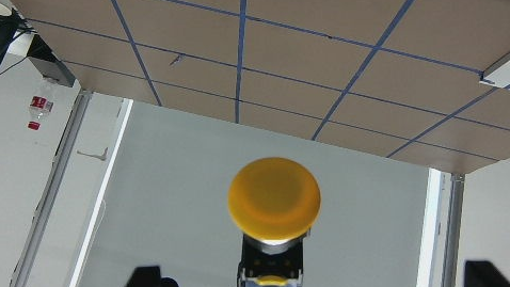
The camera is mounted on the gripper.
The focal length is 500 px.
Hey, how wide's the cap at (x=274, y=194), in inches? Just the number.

1.6

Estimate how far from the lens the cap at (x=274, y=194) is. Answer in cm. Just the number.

21.3

